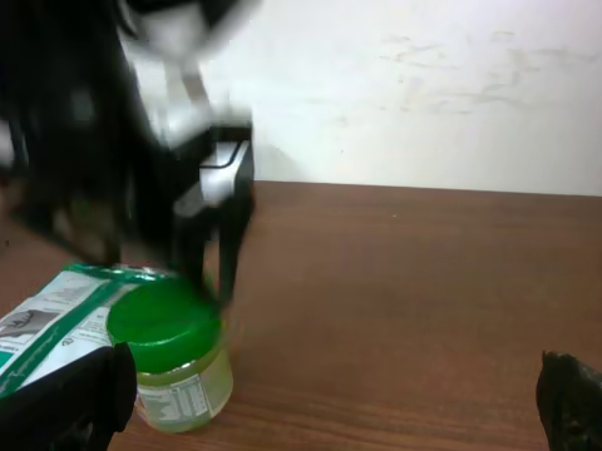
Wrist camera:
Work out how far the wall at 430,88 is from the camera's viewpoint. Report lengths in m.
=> 0.526 metres
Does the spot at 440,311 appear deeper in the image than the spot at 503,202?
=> no
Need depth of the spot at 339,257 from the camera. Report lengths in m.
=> 0.450 metres
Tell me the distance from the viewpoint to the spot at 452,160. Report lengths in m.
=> 0.564 metres
